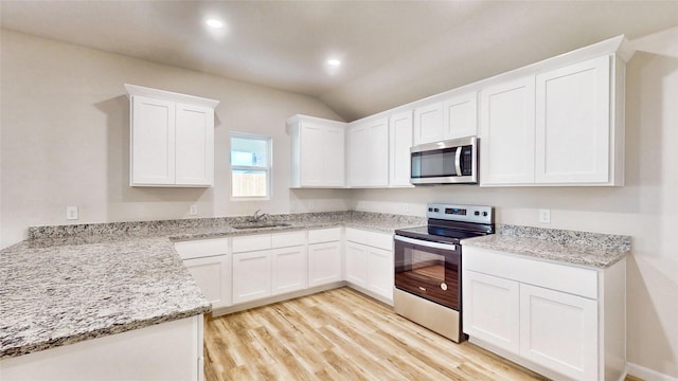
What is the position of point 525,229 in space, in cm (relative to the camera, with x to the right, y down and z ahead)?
(167, 35, 267)

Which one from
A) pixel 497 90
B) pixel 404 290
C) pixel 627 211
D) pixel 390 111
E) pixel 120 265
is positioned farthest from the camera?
pixel 390 111

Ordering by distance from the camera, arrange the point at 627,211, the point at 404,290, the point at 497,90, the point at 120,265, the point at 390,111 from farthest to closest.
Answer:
the point at 390,111 → the point at 404,290 → the point at 497,90 → the point at 627,211 → the point at 120,265

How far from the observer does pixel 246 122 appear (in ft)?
12.5

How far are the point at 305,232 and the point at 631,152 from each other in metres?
3.04

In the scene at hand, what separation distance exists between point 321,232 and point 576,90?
9.26 feet

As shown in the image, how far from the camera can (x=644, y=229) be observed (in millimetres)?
2084

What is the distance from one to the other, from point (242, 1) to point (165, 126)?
58.9 inches

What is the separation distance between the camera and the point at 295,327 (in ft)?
9.49

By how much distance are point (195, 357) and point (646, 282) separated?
2861mm

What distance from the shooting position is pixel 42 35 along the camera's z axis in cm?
268

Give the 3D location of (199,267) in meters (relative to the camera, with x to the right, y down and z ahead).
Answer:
(-1.39, 0.77, 2.98)

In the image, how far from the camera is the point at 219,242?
3098 millimetres

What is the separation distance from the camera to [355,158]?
165 inches

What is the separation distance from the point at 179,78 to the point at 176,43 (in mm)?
610

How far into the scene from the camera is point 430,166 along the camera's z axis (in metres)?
3.09

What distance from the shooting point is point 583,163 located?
208 centimetres

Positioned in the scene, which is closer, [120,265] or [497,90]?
[120,265]

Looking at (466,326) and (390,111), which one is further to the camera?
(390,111)

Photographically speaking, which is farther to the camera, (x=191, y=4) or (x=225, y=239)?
(x=225, y=239)

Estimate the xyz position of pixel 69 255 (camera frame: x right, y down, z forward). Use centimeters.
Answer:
(-177, 43, 196)

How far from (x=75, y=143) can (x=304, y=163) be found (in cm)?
235

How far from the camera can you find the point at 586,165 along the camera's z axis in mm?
2068
